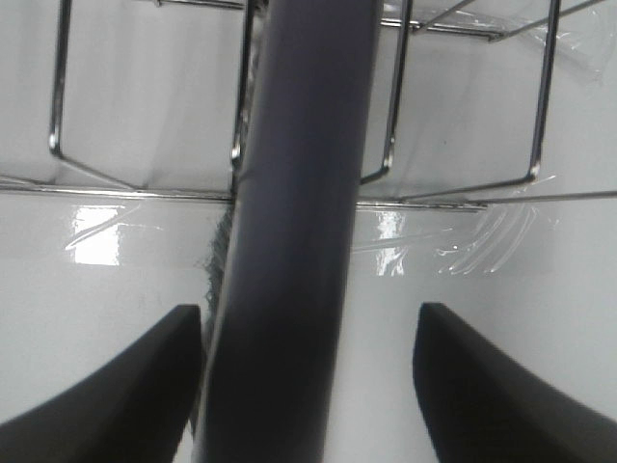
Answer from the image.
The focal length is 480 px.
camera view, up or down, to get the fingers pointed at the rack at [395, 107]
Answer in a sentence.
To aim directly at the rack at [395, 107], the end effector must shift, in its own camera frame, up.
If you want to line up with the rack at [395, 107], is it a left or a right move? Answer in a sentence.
Horizontally, the rack at [395, 107] is offset from the gripper to the right.
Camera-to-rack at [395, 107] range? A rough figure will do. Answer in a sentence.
The estimated depth of the rack at [395, 107] from the camera is 206 mm.
